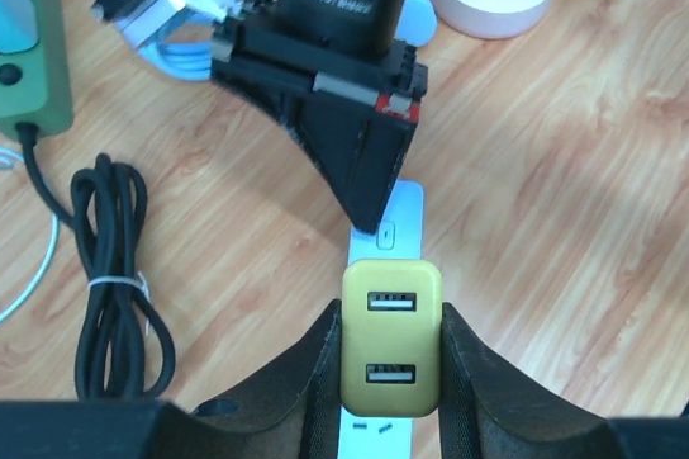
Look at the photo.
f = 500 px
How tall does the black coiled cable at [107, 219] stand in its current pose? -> 4.5 cm
